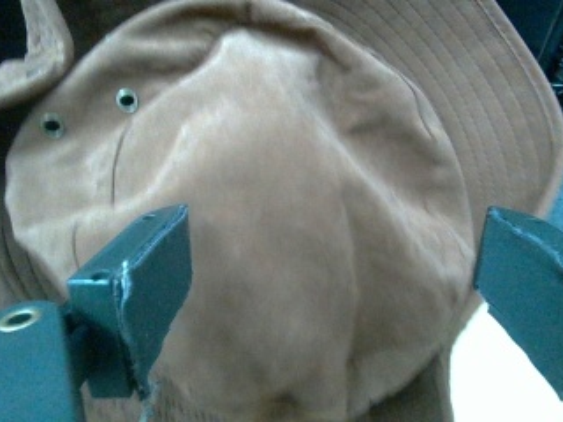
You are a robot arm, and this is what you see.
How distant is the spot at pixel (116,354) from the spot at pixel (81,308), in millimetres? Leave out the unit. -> 11
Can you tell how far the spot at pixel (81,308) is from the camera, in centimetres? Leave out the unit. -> 6.8
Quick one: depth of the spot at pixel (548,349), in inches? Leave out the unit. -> 2.9
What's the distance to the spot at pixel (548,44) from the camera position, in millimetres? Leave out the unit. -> 1130
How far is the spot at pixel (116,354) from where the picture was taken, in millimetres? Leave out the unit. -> 70
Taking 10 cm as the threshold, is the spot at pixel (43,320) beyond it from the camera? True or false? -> false
